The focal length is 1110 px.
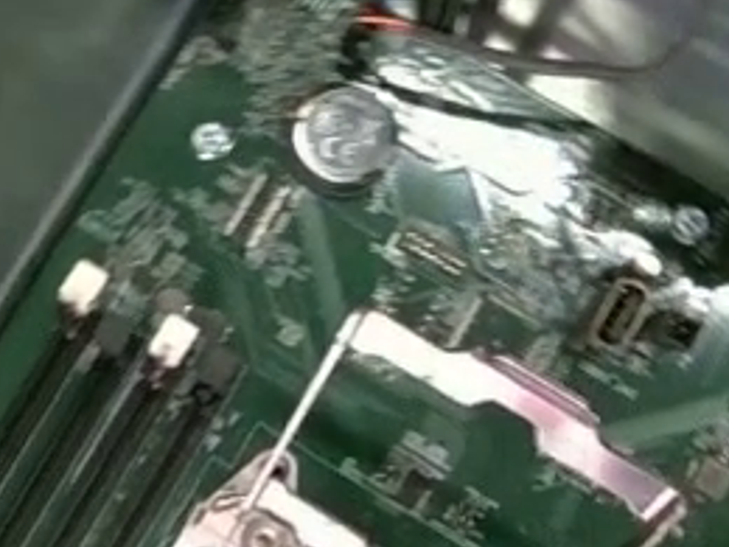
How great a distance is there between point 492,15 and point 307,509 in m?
0.119

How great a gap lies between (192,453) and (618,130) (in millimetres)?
117

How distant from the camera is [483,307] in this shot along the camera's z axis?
0.231 metres

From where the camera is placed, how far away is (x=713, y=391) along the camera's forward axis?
0.231m

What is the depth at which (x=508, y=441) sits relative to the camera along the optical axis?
22.7 centimetres

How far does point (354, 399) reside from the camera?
8.92 inches

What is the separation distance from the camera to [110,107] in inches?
8.78

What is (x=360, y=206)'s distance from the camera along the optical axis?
0.763 ft

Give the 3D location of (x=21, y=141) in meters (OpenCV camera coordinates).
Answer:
(-0.059, -0.022, 0.187)

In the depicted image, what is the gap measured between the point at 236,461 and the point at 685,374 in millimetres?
94

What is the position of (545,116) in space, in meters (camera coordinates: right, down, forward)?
(0.038, -0.033, 0.237)

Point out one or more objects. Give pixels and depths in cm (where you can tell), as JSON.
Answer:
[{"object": "coin battery", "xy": [343, 136], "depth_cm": 22.8}, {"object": "cpu cover", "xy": [492, 388]}]

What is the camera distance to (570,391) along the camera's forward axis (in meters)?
0.229

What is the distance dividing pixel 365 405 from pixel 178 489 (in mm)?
42

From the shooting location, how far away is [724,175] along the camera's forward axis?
0.823 feet
